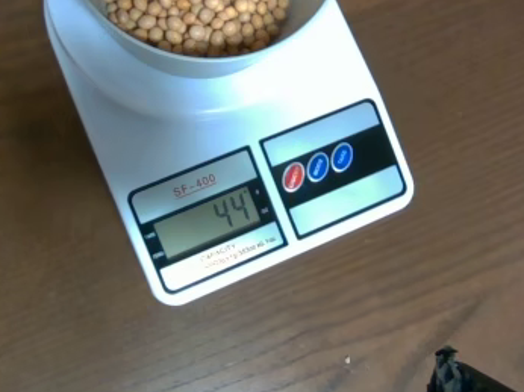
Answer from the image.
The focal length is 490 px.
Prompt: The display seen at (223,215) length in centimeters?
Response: 5.1 centimeters.

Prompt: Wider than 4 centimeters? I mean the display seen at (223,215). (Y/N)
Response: N.

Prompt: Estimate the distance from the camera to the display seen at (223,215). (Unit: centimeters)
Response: 25.1 centimeters.

